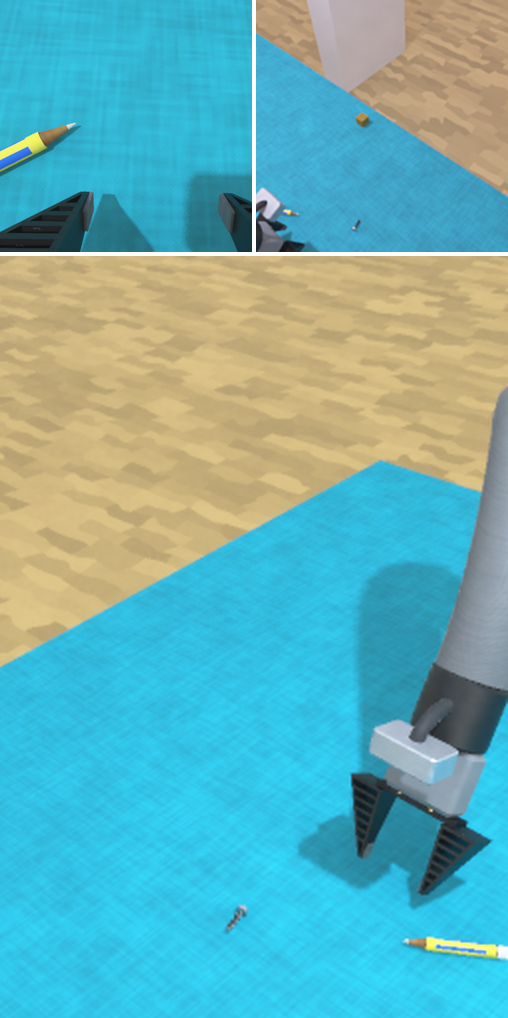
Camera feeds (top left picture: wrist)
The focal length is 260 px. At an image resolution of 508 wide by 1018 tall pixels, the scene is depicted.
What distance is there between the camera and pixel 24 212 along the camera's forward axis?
0.475ft

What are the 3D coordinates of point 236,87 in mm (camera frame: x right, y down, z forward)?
(75, -26, 171)

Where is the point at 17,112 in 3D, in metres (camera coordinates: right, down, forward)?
(-0.068, -0.008, 0.163)

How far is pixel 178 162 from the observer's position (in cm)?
15.4

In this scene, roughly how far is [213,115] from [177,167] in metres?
0.04

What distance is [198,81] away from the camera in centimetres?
17.2

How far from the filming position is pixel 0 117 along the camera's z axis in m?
0.16

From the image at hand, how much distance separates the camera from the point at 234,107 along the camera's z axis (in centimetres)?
16.6

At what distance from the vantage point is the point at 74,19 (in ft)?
0.61

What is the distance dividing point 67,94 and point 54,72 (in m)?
0.02

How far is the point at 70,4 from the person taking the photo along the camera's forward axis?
190mm

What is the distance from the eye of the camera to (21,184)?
0.491 feet

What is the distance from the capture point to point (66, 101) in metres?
0.17

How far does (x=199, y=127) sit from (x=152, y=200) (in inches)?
2.15

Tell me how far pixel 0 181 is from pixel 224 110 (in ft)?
0.47

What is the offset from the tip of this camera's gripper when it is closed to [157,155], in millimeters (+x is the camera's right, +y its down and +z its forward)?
(4, -20, 29)

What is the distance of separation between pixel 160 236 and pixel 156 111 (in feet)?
0.24

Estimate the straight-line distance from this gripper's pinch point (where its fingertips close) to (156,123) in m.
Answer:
0.05

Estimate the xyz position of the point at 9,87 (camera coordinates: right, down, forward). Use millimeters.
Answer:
(-74, -24, 169)

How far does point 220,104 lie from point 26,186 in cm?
13.0
